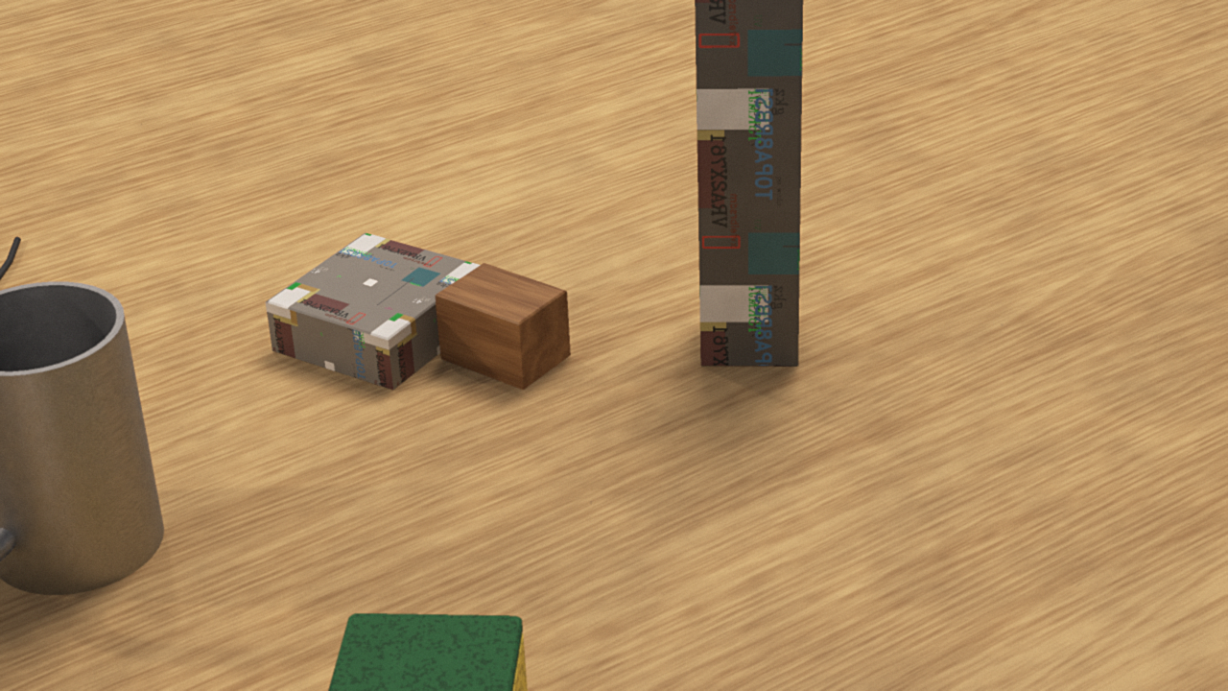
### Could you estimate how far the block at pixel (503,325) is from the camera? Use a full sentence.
The range from the camera to the block at pixel (503,325) is 38.2 inches.

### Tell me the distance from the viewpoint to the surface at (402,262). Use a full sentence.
The distance between the lens and the surface at (402,262) is 40.7 inches.

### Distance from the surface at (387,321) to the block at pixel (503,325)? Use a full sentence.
The distance from the block at pixel (503,325) to the surface at (387,321) is 2.3 inches.

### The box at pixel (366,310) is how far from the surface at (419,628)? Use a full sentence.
Measured point to point, the surface at (419,628) and the box at pixel (366,310) are 10.1 inches apart.

